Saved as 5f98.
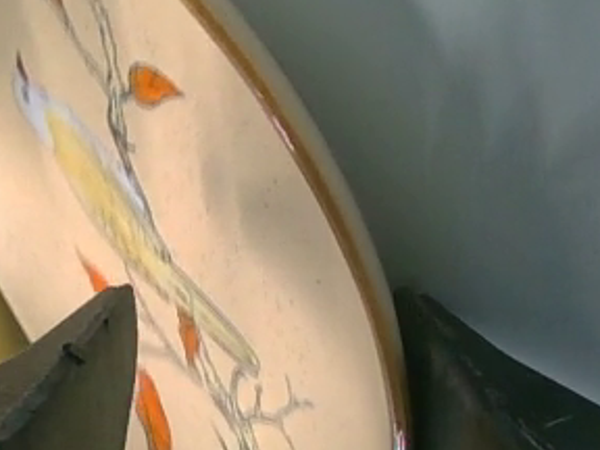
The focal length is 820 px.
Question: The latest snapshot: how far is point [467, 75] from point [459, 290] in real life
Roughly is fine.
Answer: 4 centimetres

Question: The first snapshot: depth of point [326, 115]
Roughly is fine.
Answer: 15 centimetres

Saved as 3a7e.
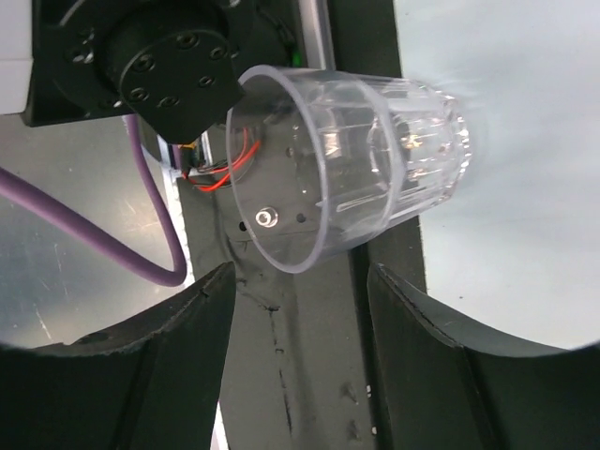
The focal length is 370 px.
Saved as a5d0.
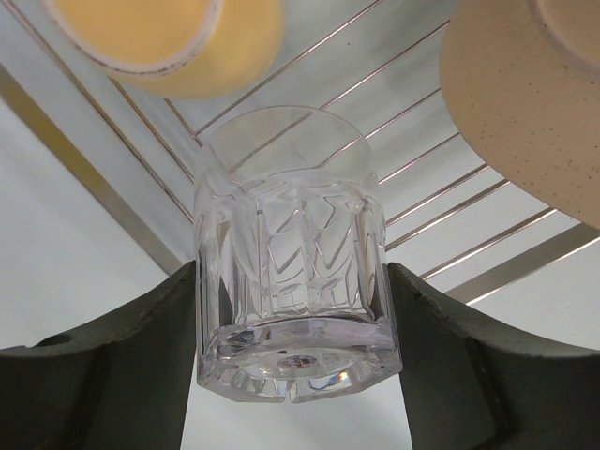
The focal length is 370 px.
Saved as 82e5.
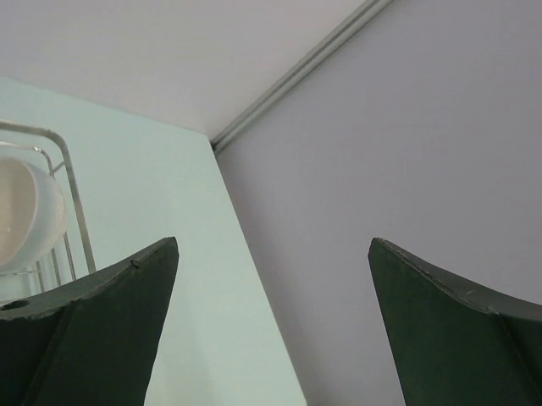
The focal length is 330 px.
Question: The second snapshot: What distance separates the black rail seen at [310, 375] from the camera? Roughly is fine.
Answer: 25 centimetres

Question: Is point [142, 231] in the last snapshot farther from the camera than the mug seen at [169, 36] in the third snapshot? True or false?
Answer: True

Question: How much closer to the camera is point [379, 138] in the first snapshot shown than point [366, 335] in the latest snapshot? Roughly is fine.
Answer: 49 centimetres

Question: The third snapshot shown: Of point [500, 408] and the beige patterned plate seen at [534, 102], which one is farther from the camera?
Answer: The beige patterned plate seen at [534, 102]

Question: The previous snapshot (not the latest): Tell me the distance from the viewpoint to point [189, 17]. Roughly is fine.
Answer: 11 centimetres

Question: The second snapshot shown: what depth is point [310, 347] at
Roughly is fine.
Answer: 24 centimetres

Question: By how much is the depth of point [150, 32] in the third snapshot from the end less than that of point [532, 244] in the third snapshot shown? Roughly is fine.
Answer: 18 centimetres

